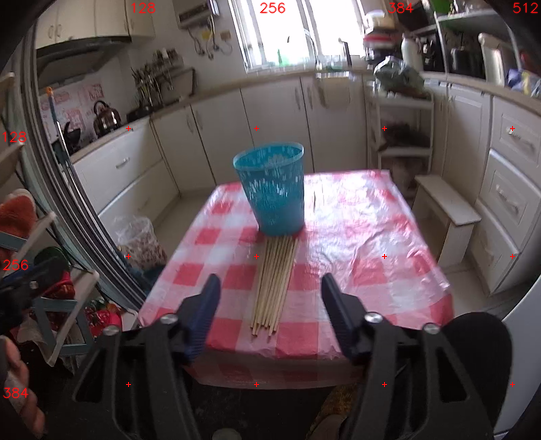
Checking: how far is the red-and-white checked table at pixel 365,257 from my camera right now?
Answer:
32.6 centimeters.
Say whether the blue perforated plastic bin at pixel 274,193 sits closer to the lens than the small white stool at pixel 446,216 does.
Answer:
Yep.
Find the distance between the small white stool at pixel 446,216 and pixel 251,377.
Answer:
86.6 centimeters.
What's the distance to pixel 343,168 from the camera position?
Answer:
138.4 centimeters.
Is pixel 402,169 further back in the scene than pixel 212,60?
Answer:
Nope.
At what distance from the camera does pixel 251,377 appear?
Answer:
30.4 centimeters.
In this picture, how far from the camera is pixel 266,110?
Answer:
119.2 centimeters.
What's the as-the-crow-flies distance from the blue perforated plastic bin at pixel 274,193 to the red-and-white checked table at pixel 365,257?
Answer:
18.9 centimeters.
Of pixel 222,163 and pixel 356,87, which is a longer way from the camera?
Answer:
Pixel 222,163.
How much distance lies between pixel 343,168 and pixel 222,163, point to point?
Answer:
87.7 centimeters.
